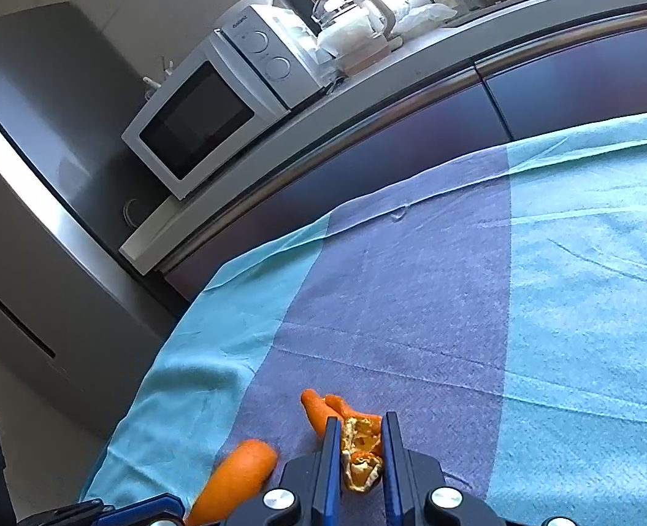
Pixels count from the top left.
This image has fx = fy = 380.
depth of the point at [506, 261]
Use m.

0.179

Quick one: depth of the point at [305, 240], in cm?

35.4

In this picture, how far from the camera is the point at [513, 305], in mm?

155

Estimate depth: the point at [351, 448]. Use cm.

11.2

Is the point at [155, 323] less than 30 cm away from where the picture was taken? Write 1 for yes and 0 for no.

0

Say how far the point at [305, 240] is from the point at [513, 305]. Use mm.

227

